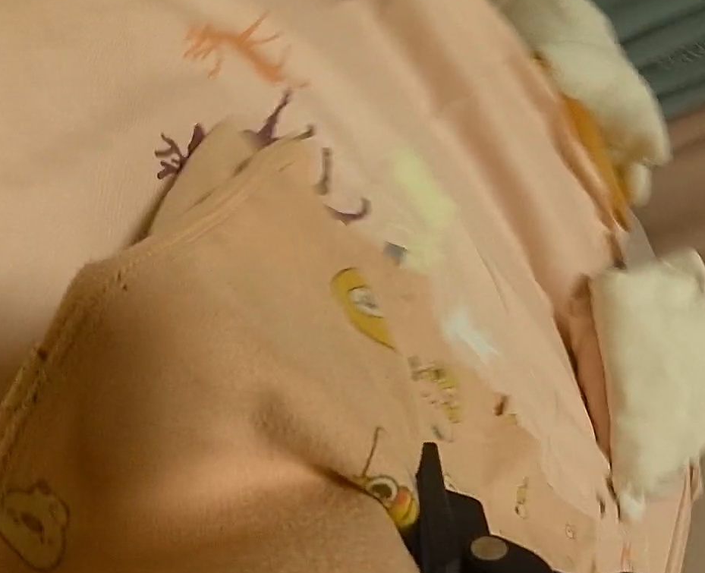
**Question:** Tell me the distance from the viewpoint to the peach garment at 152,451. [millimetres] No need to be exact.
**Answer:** 65 mm

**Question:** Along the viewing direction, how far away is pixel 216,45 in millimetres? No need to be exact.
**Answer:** 206 mm

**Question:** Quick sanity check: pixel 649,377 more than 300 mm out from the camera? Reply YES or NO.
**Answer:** YES

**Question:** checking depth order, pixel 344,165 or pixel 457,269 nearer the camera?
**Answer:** Pixel 344,165

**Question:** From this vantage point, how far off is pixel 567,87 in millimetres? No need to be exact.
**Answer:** 504 mm

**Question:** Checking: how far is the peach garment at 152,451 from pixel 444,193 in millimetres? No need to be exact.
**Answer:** 293 mm

